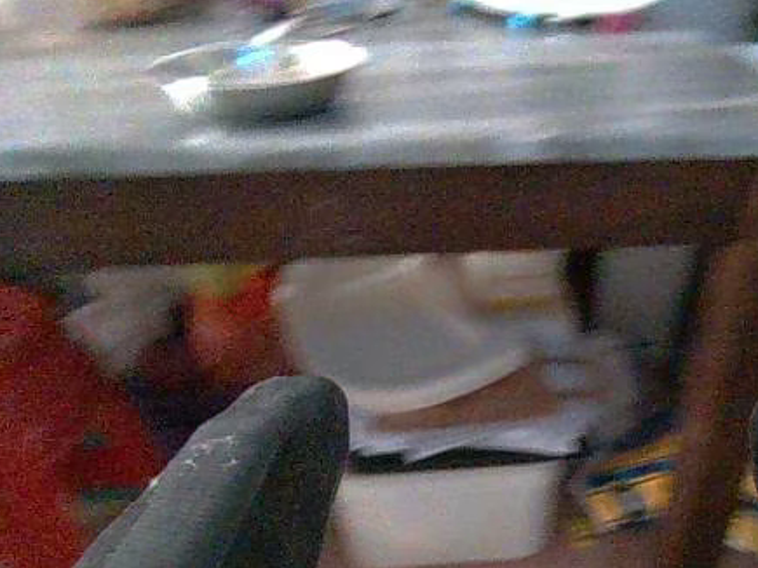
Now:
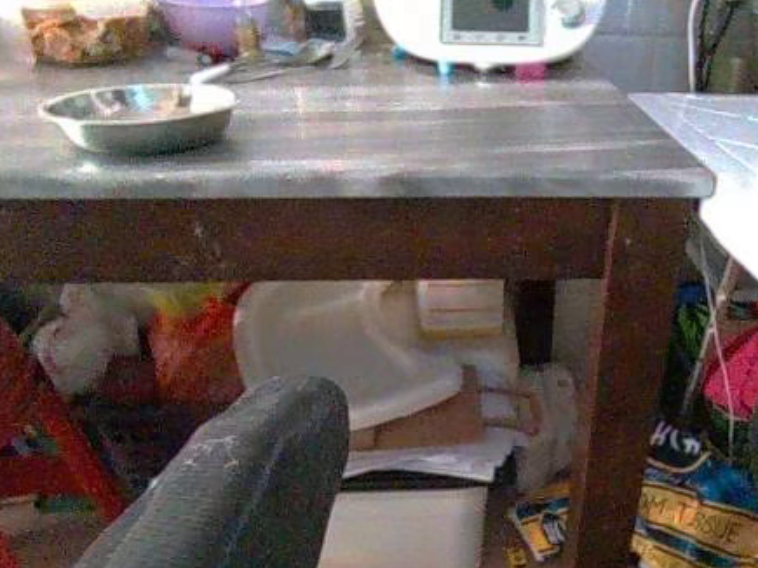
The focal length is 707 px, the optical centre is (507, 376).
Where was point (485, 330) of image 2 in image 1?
[542, 298]
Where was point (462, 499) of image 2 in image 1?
[528, 473]
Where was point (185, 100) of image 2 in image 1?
[287, 60]
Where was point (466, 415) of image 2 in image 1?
[537, 387]
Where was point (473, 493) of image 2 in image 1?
[540, 468]
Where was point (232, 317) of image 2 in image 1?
[271, 296]
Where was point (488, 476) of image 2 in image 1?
[566, 448]
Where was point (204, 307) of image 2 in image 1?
[243, 286]
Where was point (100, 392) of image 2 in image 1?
[141, 377]
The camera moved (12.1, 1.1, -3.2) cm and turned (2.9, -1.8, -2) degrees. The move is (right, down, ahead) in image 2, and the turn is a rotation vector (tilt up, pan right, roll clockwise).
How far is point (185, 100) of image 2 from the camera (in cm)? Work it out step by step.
Match in image 1: (287, 60)
Lens distortion: small
Without the rotation = (287, 60) rotated by (-2.9, 1.8, 2) degrees = (326, 98)
Disparity in x = 326 − 185 = 141 px
Pixels from centre = 326 − 507 = -181 px
Depth = (focal length × move right − pixels from centre × move ahead) ÷ disparity = (707 × 12.1 − (-181) × (-3.2)) ÷ 141 = (8554.7 − 579.2) ÷ 141 = 7975.5 ÷ 141 = 56.6 cm
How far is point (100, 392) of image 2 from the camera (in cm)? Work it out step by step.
Match in image 1: (141, 377)
Lens distortion: small
Without the rotation = (141, 377) rotated by (-2.9, 1.8, 2) degrees = (168, 400)
Disparity in x = 168 − 100 = 68 px
Pixels from centre = 168 − 507 = -339 px
Depth = (focal length × move right − pixels from centre × move ahead) ÷ disparity = (707 × 12.1 − (-339) × (-3.2)) ÷ 68 = (8554.7 − 1084.8) ÷ 68 = 7469.9 ÷ 68 = 109.9 cm
